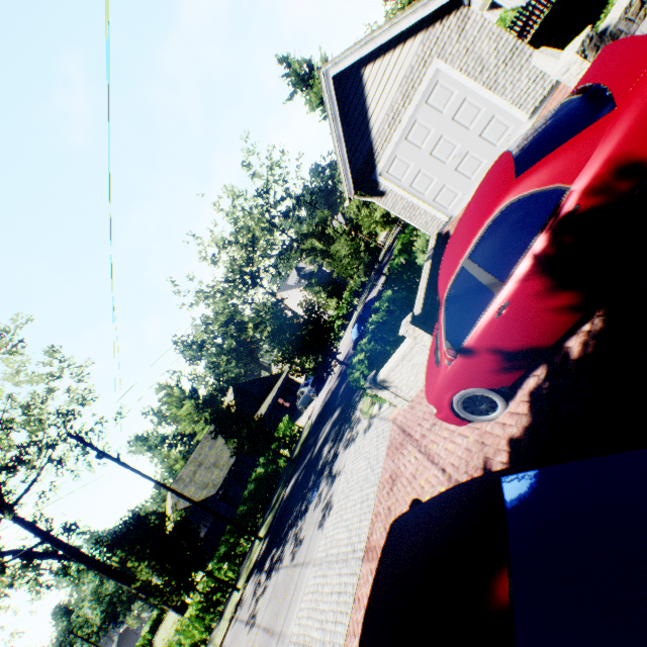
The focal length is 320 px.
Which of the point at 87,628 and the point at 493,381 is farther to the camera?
the point at 87,628

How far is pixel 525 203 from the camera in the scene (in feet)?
10.3

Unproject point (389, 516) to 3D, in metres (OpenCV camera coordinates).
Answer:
(1.46, 4.23, 7.11)

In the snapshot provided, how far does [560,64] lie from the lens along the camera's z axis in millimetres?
4574

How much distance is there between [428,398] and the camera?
509 cm

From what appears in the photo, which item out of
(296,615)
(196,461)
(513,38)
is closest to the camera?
(513,38)

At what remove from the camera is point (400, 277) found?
1470cm

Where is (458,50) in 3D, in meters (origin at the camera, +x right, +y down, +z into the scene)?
(3.51, -7.11, 8.41)

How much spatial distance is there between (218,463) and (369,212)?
2766 cm

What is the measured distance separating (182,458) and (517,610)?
7933 centimetres

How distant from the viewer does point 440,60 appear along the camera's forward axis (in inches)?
340

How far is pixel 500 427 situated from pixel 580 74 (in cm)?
505

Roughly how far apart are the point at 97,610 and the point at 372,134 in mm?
102023

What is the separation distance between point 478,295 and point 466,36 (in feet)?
27.6

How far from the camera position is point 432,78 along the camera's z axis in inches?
353

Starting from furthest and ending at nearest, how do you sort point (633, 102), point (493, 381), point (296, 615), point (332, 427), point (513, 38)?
point (332, 427), point (296, 615), point (513, 38), point (493, 381), point (633, 102)

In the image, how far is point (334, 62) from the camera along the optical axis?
8945mm

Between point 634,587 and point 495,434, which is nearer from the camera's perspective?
point 634,587

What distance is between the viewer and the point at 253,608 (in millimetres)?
13219

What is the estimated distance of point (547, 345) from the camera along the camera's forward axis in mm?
3781

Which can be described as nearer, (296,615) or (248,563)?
(296,615)

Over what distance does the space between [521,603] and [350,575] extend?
815cm

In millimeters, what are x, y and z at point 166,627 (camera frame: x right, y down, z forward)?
(-21123, 40820, 43469)
